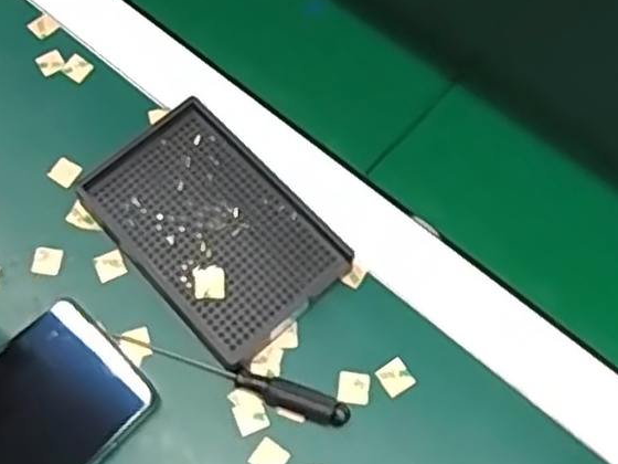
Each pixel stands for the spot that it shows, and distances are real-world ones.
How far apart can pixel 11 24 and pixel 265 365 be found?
0.920 ft

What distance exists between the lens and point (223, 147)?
46.7cm

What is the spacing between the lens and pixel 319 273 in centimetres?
43.9

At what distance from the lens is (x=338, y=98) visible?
0.501m

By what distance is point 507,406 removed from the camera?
42.9 centimetres

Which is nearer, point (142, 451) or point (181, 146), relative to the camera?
point (142, 451)

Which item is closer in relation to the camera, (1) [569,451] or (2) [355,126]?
(1) [569,451]

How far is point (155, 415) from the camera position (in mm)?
417

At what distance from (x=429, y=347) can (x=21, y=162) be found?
10.33 inches

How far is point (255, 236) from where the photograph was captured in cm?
44.4

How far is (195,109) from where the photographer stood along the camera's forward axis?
1.530ft

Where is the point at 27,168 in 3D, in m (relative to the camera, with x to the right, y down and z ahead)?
(-0.171, -0.038, 0.471)

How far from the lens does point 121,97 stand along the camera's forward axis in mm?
489

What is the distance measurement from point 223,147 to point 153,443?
6.66 inches

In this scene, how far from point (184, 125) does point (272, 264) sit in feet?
0.329

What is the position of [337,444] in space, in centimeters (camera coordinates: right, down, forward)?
(1.4, 10.8, 42.0)

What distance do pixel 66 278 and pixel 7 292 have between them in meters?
0.034

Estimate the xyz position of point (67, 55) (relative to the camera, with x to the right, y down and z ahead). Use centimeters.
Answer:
(-15.6, -11.4, 50.1)

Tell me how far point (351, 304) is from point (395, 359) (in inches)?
1.47

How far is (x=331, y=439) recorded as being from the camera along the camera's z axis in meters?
0.420
